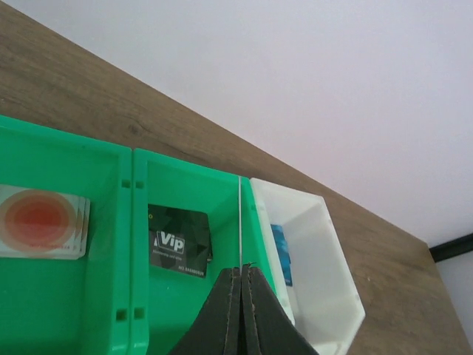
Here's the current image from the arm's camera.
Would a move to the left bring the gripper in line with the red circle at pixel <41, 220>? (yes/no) yes
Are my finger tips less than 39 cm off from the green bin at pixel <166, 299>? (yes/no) yes
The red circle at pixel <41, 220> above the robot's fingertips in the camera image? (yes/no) yes
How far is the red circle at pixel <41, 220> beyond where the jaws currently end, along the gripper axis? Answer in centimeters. about 12.3 cm
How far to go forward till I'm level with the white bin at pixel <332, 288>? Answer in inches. about 6.8 in
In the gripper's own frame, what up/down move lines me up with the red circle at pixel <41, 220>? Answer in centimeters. down 5.5 cm
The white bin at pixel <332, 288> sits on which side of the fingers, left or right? right
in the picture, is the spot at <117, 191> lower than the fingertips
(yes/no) no
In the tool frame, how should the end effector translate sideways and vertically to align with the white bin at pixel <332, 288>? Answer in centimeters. right 10.4 cm, down 17.8 cm
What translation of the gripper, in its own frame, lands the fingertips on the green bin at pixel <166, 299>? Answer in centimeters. left 6.6 cm, down 13.5 cm, forward 11.8 cm
